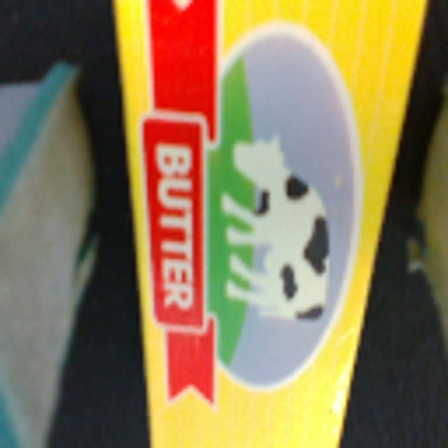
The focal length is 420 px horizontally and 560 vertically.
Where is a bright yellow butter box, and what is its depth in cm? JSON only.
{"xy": [264, 134], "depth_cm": 6.2}
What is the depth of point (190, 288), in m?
0.07
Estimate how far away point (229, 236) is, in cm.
7.0
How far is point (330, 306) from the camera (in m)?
0.07
